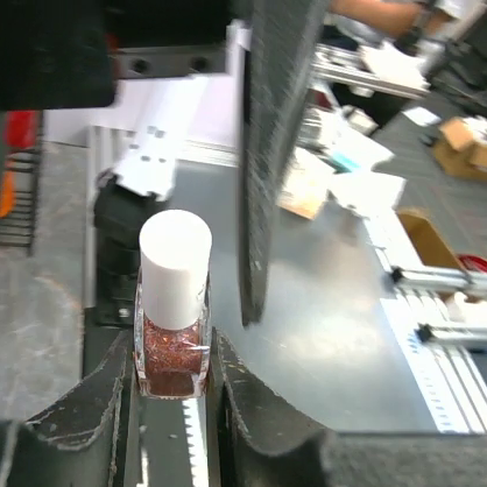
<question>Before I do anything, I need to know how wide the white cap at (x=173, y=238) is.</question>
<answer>1.5 cm</answer>
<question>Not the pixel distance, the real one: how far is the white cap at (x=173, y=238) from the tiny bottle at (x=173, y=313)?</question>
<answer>2.1 cm</answer>
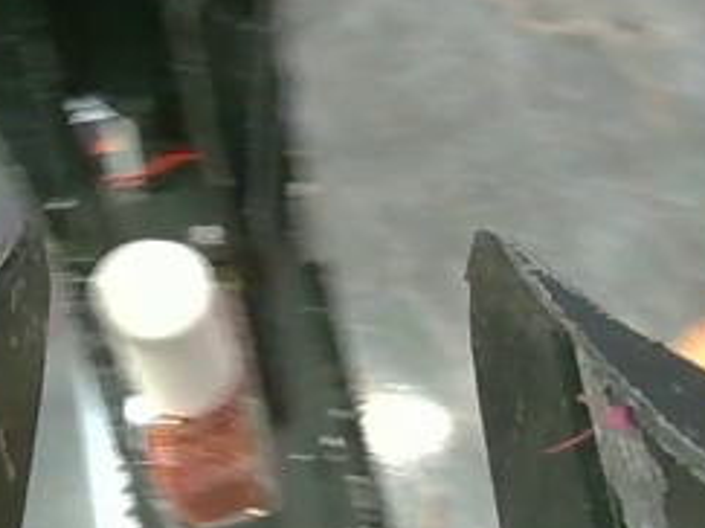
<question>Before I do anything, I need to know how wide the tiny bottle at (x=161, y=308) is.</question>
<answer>1.6 cm</answer>
